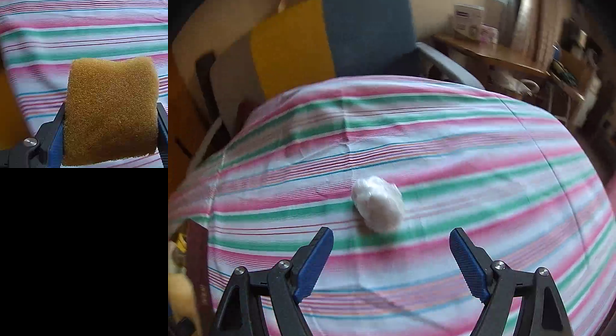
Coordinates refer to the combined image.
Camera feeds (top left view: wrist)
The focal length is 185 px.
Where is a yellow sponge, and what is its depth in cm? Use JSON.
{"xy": [111, 109], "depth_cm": 9.4}
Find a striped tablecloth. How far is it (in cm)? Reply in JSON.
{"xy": [101, 16], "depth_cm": 32.0}
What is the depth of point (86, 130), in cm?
8.9
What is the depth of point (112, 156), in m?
0.089
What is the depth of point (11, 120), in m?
0.185
